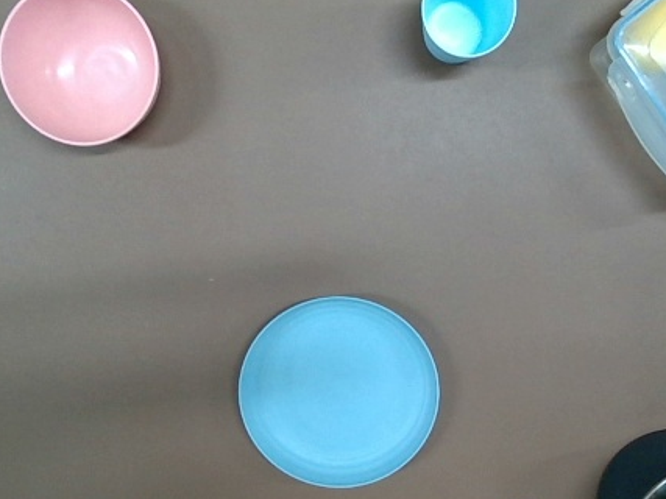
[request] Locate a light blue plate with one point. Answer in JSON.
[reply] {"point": [339, 392]}
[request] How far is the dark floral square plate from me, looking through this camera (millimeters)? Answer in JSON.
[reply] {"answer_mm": null}
